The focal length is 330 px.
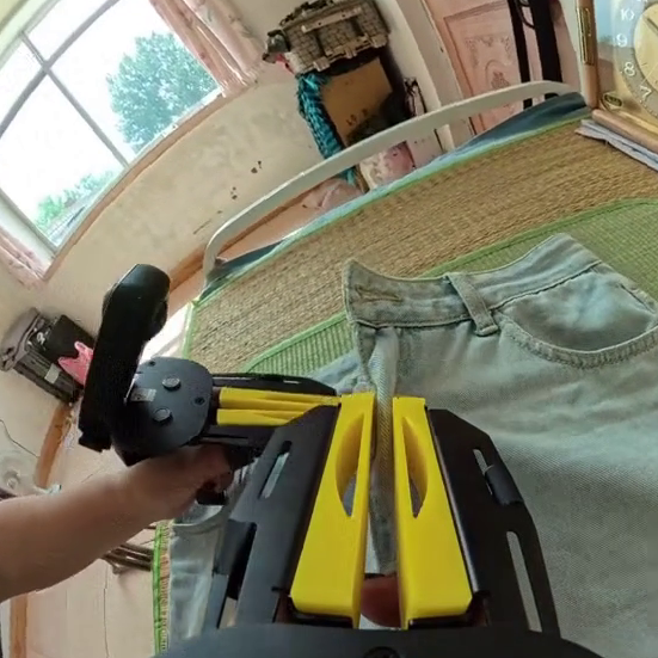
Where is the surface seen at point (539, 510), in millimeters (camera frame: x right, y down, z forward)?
(108, 90, 131)

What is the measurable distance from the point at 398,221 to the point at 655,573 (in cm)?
41.4

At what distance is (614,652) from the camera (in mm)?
63

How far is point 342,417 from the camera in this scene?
0.332 feet

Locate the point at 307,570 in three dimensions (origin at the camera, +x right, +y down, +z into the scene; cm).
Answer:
(-0.6, 4.8, 5.5)

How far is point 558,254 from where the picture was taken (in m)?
0.235

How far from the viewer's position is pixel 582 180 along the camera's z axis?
309 millimetres

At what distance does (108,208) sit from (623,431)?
256.5 centimetres

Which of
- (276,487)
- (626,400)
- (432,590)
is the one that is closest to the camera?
(432,590)

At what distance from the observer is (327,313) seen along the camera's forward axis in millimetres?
347

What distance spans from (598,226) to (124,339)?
1.253 feet

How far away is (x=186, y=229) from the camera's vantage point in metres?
2.118

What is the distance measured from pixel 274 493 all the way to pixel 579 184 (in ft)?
1.434

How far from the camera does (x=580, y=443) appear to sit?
141mm

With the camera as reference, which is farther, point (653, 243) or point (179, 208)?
point (179, 208)

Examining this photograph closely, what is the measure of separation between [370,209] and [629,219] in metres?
0.321

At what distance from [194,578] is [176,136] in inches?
89.55

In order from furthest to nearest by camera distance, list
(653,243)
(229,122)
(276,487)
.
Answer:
(229,122)
(653,243)
(276,487)

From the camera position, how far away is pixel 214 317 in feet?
1.532

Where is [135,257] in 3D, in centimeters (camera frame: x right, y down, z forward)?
(-133.4, -54.1, 213.9)

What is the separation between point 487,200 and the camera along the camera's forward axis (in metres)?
0.355

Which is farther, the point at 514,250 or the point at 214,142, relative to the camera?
the point at 214,142

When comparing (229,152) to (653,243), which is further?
(229,152)
